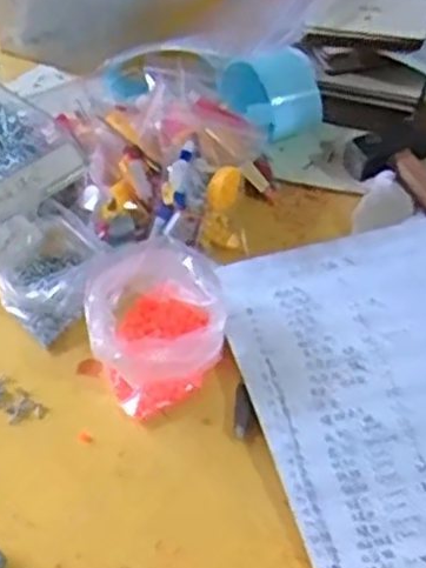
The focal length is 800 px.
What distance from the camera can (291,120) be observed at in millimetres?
677

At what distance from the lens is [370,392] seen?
1.660 feet

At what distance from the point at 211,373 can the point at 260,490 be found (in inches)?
3.56

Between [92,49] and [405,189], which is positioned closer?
[405,189]

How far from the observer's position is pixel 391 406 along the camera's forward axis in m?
0.499

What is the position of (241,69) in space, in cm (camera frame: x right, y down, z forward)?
(2.2, -17.0, 67.5)

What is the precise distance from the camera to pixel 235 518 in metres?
0.457

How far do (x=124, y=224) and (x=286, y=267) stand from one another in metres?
0.128

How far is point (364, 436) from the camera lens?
0.486 m

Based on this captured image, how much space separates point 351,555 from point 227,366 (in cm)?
14.8

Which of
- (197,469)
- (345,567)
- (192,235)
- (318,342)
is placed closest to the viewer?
(345,567)

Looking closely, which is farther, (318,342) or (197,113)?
(197,113)

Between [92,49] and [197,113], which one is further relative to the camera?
[92,49]

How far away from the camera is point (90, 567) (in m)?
0.434

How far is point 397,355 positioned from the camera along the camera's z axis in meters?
0.525

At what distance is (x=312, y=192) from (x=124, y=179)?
15.7 centimetres

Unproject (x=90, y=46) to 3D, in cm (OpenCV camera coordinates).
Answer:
(-11.9, -22.5, 79.2)

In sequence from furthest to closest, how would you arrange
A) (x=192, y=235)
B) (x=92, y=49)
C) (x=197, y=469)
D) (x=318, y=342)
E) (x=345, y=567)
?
(x=92, y=49) > (x=192, y=235) > (x=318, y=342) > (x=197, y=469) > (x=345, y=567)

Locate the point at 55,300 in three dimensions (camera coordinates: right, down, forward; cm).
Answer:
(-10.8, 1.1, 54.4)

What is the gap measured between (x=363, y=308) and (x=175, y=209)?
155 mm

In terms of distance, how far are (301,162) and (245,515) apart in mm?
331

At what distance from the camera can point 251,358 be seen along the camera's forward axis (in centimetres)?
52.6

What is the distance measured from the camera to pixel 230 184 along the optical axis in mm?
608
